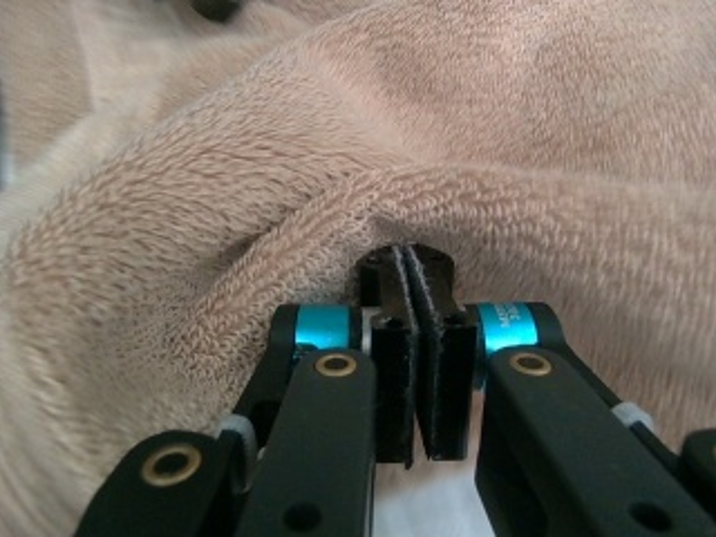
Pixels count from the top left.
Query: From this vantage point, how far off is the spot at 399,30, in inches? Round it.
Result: 7
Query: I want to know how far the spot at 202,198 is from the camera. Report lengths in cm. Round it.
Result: 11
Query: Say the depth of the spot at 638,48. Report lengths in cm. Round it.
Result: 18
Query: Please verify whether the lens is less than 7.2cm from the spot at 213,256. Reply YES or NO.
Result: NO
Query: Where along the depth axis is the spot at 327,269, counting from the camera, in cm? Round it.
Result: 11
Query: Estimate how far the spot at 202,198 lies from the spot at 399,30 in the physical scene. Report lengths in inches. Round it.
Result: 4
